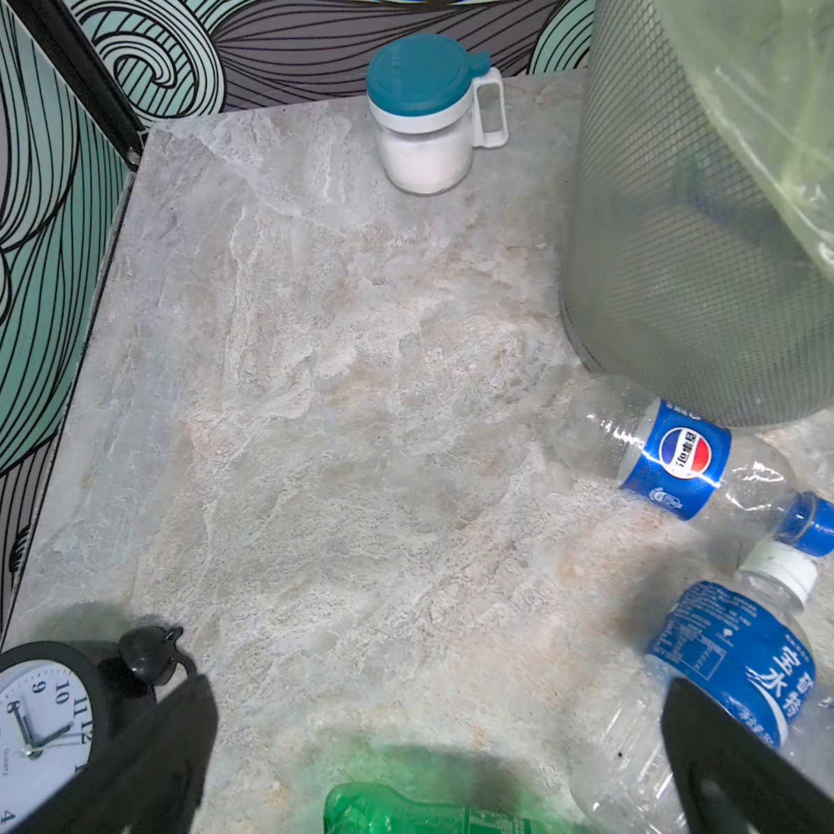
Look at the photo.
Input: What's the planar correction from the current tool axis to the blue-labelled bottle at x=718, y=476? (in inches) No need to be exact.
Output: right 6 inches / down 2 inches
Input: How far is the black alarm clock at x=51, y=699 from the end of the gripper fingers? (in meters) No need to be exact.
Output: 0.29 meters
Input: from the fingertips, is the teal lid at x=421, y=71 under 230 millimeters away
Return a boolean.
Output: false
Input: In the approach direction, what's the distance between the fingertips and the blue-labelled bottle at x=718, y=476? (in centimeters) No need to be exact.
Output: 15 centimeters
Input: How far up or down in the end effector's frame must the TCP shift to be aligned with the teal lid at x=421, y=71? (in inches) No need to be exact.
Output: up 6 inches
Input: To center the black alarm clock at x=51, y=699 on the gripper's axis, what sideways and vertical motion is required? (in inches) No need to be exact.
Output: left 8 inches / down 6 inches
